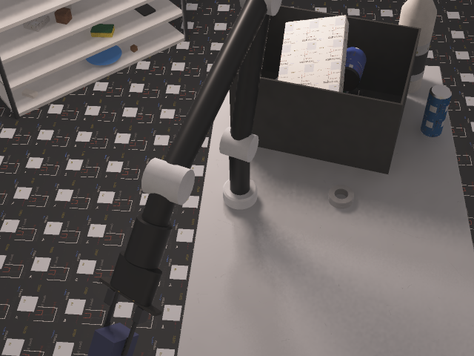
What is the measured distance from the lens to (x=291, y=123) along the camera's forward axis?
167.0 cm

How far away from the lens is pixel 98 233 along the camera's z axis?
2560mm

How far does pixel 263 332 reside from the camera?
139.8cm

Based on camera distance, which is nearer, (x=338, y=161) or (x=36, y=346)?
(x=338, y=161)

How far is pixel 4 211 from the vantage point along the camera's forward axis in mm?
2643

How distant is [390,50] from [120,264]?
38.17 inches

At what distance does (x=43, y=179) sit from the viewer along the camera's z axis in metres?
2.751

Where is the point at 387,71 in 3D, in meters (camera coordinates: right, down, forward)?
(0.396, -0.279, 1.838)

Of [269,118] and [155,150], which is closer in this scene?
[269,118]

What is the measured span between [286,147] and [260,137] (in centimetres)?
7.0

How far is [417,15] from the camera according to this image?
1722 millimetres

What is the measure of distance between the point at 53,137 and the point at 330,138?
1596 mm

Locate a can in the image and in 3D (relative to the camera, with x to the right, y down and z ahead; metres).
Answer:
[353,68], at (0.280, -0.262, 1.677)

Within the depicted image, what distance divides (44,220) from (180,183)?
5.359ft

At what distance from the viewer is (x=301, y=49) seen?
5.596ft

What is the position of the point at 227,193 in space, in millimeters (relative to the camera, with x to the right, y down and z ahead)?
(-23, 37, 1607)

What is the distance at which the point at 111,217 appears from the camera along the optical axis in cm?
261.2

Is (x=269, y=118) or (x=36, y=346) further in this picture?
(x=36, y=346)
